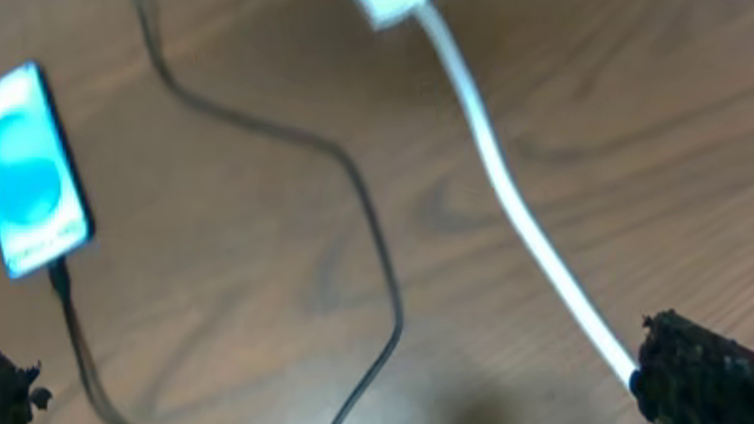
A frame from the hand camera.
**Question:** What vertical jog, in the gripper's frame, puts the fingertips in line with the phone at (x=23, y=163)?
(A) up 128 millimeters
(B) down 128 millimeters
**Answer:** (B)

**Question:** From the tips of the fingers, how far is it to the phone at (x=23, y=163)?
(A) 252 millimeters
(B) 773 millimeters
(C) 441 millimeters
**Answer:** (C)

